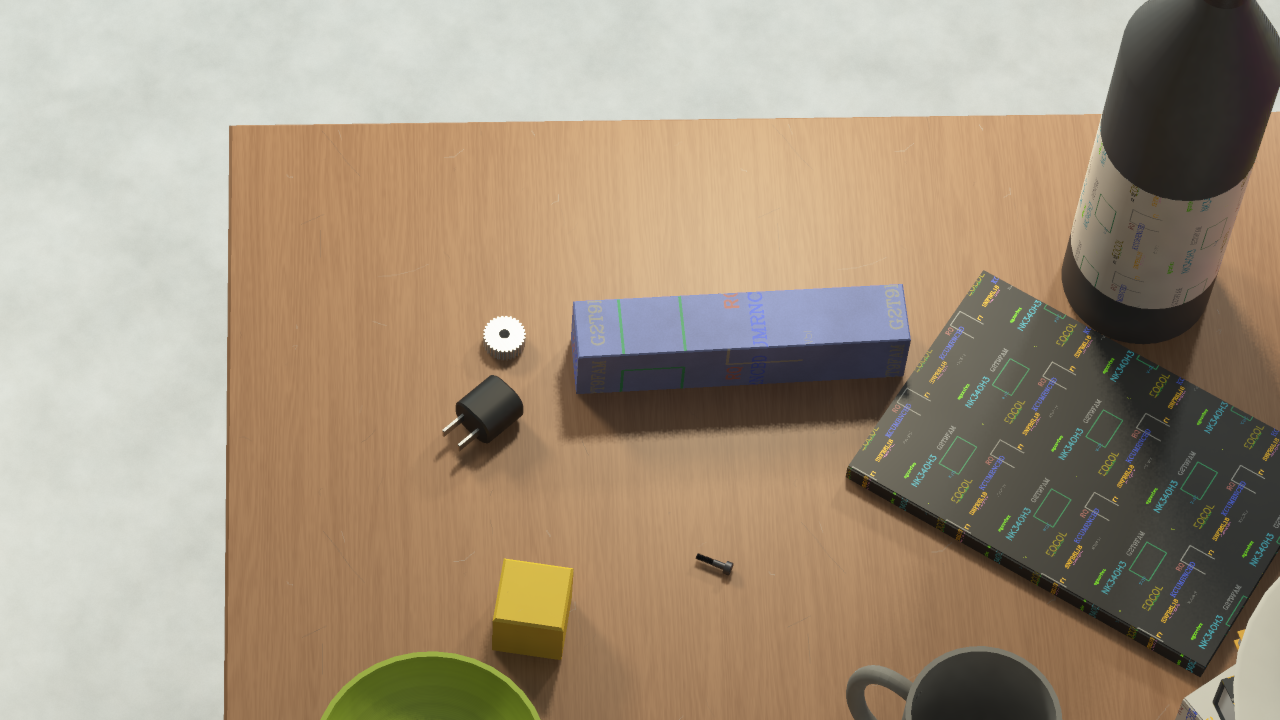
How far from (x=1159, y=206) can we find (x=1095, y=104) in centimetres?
113.9

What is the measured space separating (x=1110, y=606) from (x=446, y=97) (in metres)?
1.209

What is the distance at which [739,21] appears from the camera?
3284mm

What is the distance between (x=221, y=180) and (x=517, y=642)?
1.133 meters

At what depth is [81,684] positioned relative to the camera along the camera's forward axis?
2.948m

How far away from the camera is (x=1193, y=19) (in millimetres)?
2030

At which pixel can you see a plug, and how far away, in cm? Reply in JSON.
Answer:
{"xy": [486, 411], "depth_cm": 218.7}

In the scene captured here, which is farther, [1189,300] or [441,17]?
[441,17]

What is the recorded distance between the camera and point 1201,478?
2199mm

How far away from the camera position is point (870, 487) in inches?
86.46

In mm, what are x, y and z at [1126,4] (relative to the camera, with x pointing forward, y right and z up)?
(3311, 415, 303)

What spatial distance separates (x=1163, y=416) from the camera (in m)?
2.219

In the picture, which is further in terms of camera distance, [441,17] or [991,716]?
[441,17]

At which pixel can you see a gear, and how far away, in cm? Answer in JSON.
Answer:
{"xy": [501, 332], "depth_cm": 223.3}

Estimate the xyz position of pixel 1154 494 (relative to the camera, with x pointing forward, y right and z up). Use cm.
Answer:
(219.3, 29.1, -7.6)

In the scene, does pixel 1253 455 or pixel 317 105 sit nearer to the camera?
pixel 1253 455

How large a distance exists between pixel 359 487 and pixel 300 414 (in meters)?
0.058

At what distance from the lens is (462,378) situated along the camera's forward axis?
2225mm

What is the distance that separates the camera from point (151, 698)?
294.5 cm
